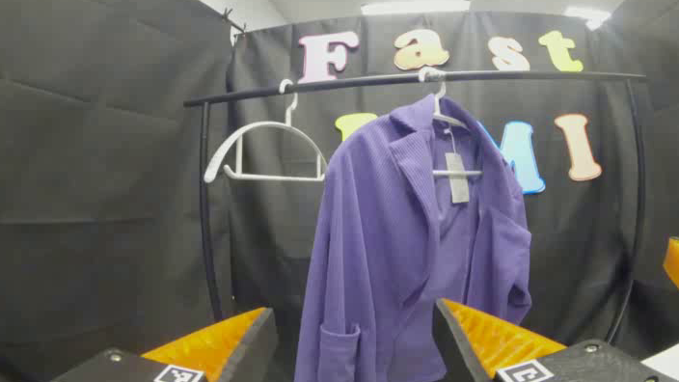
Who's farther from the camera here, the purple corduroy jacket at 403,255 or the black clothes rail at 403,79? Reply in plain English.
That's the black clothes rail.

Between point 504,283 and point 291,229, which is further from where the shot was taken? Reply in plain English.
Point 291,229 sits farther back.

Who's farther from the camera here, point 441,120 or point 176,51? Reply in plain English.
That's point 176,51.

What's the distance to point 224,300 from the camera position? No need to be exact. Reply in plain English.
The camera is 109 centimetres from point 224,300.

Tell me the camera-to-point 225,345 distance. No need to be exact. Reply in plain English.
11 centimetres or so.

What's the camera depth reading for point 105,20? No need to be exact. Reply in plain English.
Around 68 centimetres.

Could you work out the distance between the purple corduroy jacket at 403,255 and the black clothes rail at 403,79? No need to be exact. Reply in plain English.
It comes to 32 centimetres.

